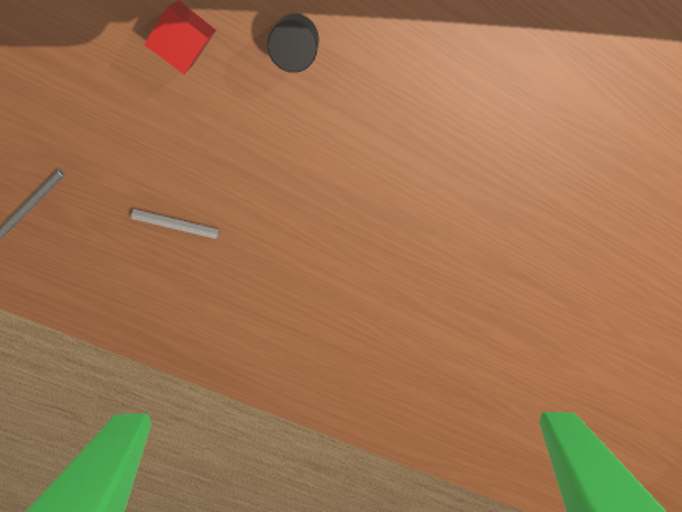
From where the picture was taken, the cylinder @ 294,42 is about 34.8 cm away.
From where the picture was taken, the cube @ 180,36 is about 34.7 cm away.
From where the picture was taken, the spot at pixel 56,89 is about 39.2 cm away.
